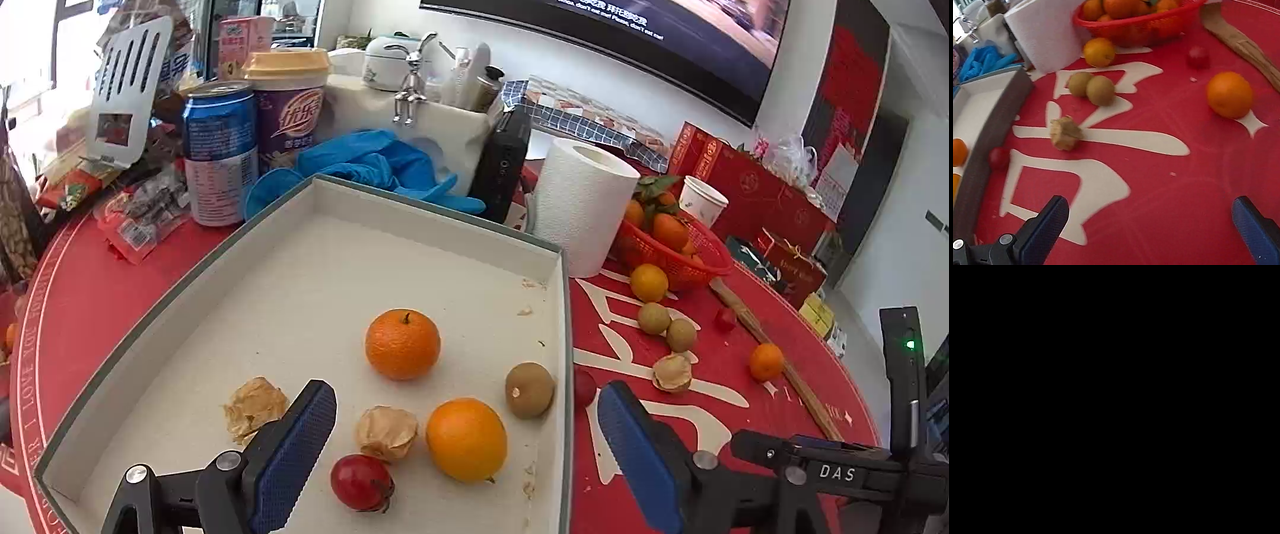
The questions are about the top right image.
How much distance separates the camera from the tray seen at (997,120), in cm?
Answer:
The depth is 19.2 cm.
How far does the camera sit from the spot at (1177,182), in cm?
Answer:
Looks like 12.4 cm.
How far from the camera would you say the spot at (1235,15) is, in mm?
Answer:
It's about 219 mm away.
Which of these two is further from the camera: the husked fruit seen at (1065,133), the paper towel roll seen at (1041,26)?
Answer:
It's the paper towel roll.
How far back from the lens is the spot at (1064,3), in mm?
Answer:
Looks like 195 mm.
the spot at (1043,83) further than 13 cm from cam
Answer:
Yes
